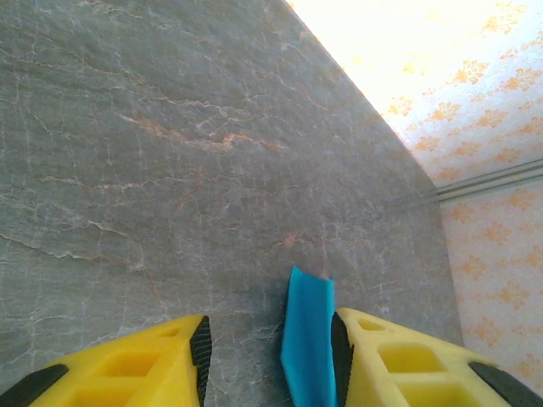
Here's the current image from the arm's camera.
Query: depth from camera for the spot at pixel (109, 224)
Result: 8.0in.
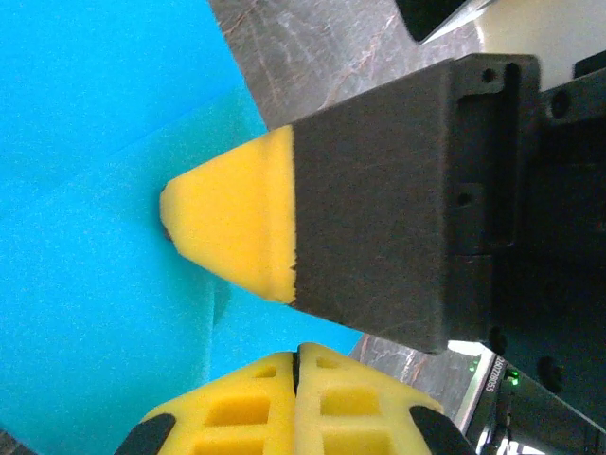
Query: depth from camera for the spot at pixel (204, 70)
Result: 3.9in.
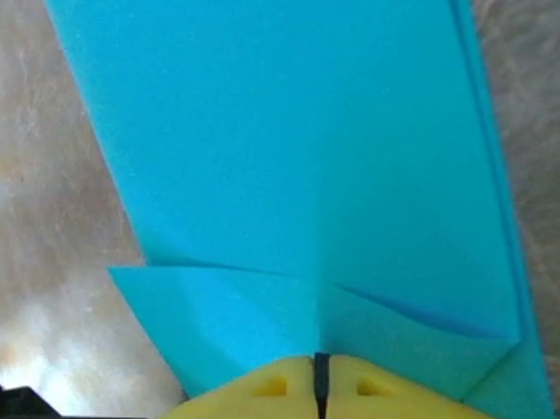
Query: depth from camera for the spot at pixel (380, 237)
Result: 2.9in.
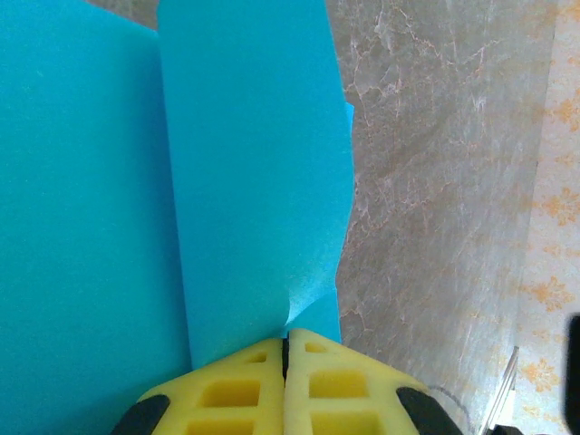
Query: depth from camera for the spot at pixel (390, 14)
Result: 5.0in.
